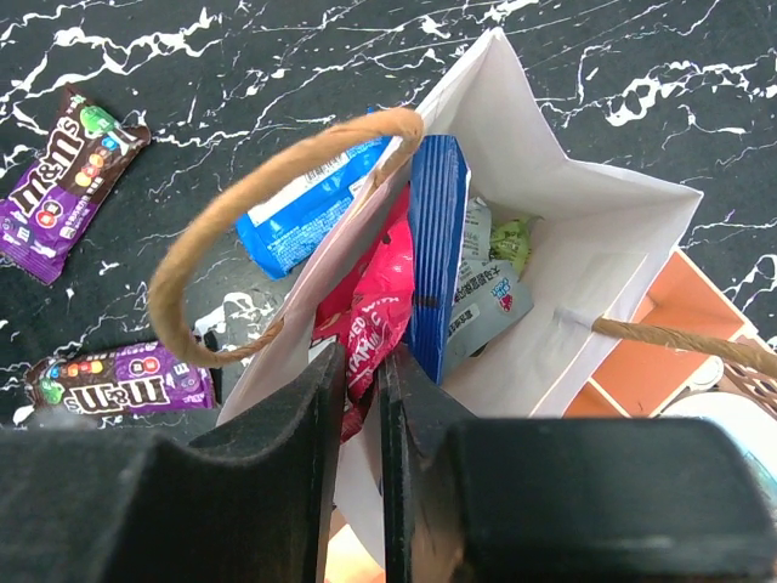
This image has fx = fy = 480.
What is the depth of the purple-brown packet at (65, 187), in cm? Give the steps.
Real span: about 12.2 cm
Edge pixels: (21, 266), (107, 113)
Apparent span = sqrt((107 - 21)^2 + (266 - 113)^2) = 176 px
Depth = focal length * real span / apparent span = 480 * 12.2 / 176 = 33.3 cm
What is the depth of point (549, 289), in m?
0.210
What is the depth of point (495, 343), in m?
0.240
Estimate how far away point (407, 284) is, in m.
0.149
